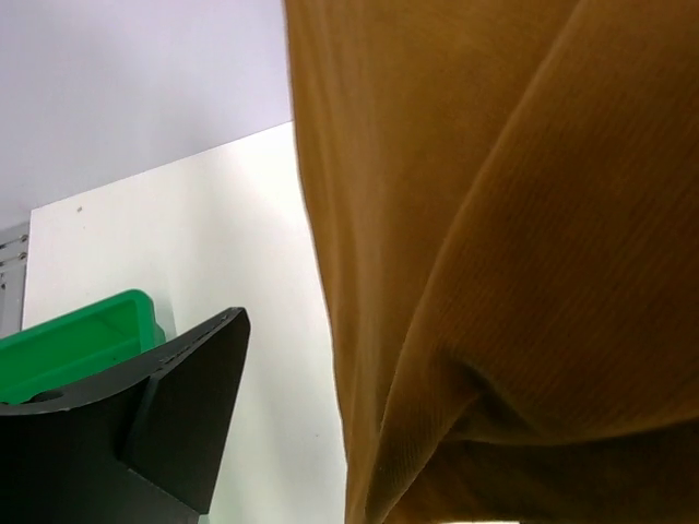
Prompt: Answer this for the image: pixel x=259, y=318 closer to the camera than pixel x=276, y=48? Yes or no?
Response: yes

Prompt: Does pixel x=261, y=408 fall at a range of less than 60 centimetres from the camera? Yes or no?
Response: yes

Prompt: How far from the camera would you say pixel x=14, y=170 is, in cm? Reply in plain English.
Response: About 49.7 centimetres from the camera.

